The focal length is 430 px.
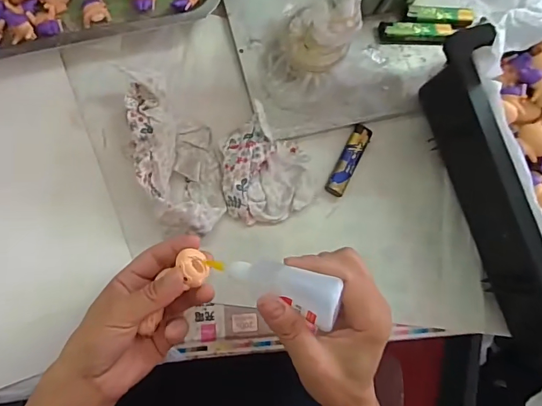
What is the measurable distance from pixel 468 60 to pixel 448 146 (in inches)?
3.66

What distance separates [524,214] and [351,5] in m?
0.224

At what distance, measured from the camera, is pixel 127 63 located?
1.370 ft

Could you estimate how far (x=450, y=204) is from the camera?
47.0cm

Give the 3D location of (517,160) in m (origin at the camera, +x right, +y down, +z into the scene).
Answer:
(0.203, -0.036, 0.377)

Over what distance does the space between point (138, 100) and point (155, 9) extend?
0.099m

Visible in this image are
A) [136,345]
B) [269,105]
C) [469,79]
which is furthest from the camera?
[269,105]

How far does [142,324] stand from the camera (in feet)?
1.113

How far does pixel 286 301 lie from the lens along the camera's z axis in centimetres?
29.1

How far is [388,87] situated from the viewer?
0.472 metres

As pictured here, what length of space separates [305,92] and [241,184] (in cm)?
11.7

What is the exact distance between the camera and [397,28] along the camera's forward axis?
474 mm

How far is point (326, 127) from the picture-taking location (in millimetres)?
450

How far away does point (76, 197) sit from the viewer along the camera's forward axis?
396 millimetres

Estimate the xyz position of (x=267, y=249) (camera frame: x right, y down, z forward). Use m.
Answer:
(-0.005, 0.046, 0.433)

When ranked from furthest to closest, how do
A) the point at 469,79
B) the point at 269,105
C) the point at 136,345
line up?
the point at 269,105 > the point at 469,79 > the point at 136,345

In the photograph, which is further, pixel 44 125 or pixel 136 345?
pixel 44 125

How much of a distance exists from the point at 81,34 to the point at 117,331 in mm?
274

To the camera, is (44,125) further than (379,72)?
No

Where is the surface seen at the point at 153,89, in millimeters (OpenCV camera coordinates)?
(-113, -110, 402)

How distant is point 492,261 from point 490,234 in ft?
0.105

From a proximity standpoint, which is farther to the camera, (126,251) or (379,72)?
(379,72)

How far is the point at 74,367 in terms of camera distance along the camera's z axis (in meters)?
0.310
